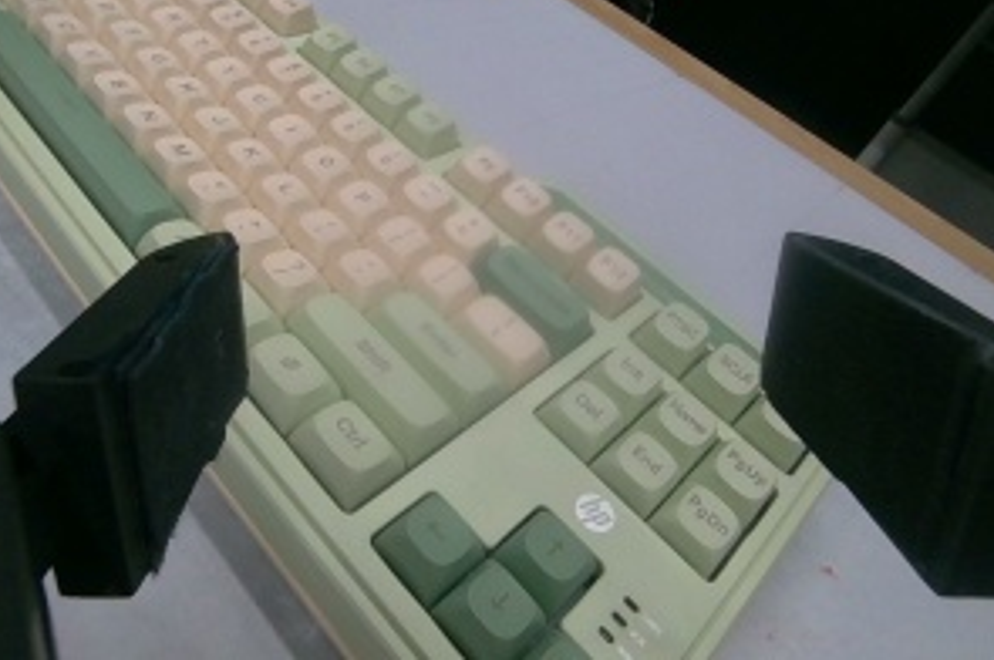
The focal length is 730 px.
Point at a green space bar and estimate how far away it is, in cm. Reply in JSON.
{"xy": [133, 200], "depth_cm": 20.1}
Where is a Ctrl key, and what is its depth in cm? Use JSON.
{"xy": [345, 449], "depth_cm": 16.4}
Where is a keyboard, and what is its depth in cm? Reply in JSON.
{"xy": [520, 479], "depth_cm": 17.7}
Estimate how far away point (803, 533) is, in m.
0.224
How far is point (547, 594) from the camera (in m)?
0.155
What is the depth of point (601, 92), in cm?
41.3
